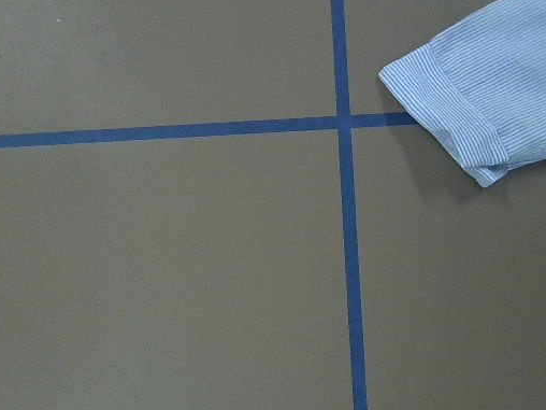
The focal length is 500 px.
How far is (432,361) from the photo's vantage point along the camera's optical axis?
35.8 cm

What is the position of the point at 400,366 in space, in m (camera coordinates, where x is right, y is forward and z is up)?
(0.091, 0.359, -0.116)

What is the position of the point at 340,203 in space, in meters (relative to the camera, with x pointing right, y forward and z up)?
(0.050, 0.368, 0.001)

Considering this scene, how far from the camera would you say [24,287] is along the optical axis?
0.38m

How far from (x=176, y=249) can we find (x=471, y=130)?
22.8 centimetres

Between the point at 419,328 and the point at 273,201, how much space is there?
0.459 ft

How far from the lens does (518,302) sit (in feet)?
1.17

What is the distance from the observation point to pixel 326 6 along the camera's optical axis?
0.38 meters

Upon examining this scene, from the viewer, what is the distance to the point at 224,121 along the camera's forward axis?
377mm

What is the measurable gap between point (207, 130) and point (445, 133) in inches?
6.80

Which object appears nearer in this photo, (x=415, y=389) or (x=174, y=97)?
(x=415, y=389)

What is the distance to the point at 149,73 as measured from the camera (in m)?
0.38

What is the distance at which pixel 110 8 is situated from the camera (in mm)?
387

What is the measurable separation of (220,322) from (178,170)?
11.7cm

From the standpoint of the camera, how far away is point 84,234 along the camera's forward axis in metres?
0.38

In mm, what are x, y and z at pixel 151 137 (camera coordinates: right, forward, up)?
(-92, 380, 51)

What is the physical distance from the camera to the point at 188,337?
0.37m

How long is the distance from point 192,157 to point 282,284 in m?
0.12

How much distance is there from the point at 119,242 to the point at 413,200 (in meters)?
0.22
